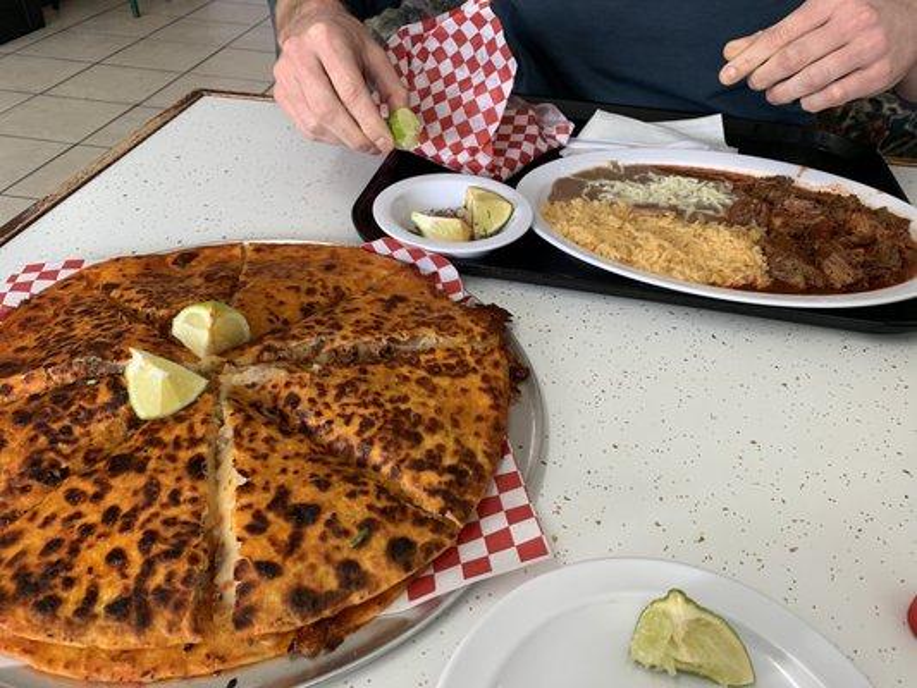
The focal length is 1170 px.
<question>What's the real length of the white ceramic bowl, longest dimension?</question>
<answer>Around 12.4 cm, longest side.</answer>
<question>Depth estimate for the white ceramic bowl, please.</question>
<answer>That's 94.3 cm.</answer>
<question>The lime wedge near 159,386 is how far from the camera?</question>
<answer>The depth is 70.5 cm.</answer>
